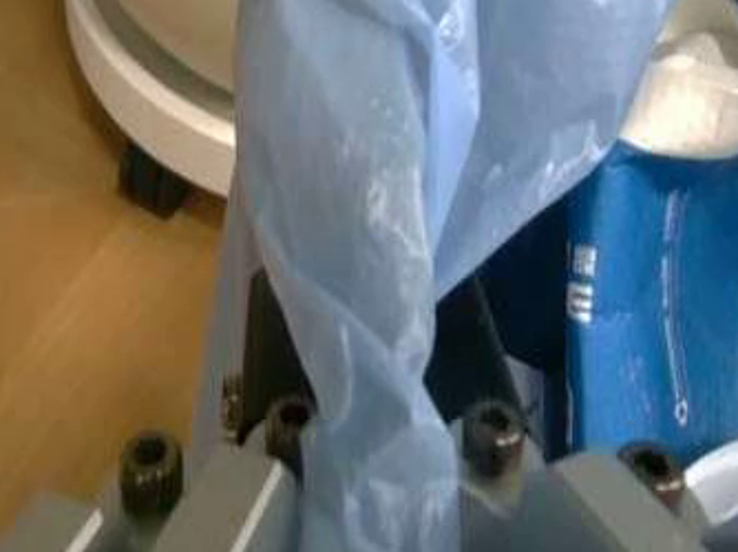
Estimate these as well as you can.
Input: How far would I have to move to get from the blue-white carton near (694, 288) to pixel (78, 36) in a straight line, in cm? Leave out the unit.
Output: 48.4
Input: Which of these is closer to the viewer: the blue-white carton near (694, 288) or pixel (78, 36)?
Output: blue-white carton near (694, 288)
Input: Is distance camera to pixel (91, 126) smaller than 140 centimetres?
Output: yes
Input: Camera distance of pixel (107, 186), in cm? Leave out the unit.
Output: 58.8
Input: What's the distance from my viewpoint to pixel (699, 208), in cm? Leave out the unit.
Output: 19.2
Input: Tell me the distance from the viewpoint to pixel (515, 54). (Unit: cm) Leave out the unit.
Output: 11.4
